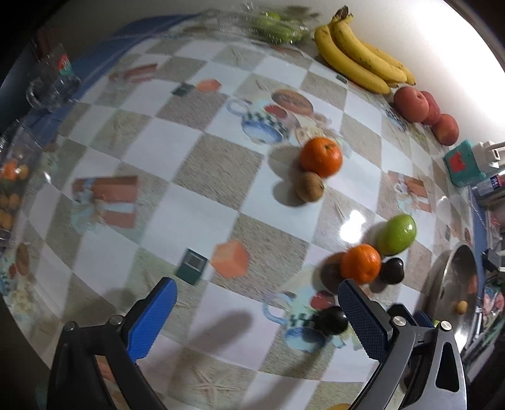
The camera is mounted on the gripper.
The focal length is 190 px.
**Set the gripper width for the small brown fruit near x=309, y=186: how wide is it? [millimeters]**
24 mm

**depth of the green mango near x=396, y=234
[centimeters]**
14.8 cm

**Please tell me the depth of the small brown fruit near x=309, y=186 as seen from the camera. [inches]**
6.0 in

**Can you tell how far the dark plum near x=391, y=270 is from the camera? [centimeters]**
15.2 cm

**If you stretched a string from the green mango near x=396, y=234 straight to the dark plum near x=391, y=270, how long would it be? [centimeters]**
3.6 cm

